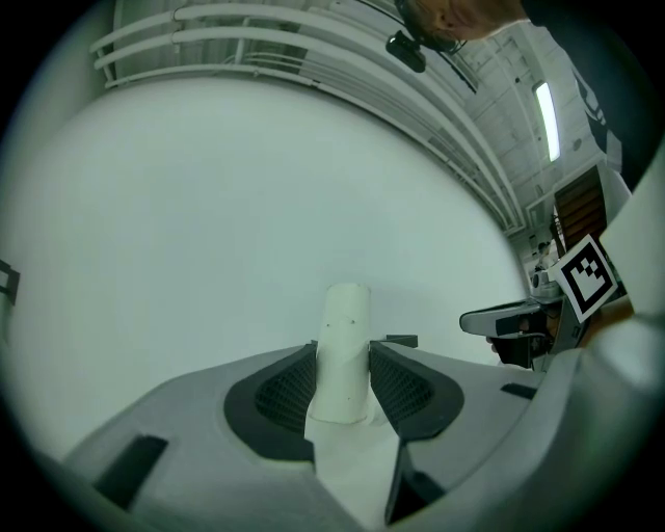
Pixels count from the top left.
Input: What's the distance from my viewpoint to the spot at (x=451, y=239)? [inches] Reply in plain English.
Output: The depth is 26.1 inches.
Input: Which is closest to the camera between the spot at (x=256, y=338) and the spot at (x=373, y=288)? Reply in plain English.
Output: The spot at (x=256, y=338).
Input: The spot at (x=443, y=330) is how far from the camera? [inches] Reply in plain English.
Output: I'd say 16.1 inches.
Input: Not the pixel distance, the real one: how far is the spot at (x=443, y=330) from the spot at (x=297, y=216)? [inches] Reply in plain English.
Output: The distance is about 20.6 inches.
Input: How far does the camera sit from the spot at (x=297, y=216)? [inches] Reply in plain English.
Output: The depth is 13.4 inches.
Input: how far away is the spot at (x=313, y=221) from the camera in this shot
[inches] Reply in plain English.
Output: 13.9 inches.
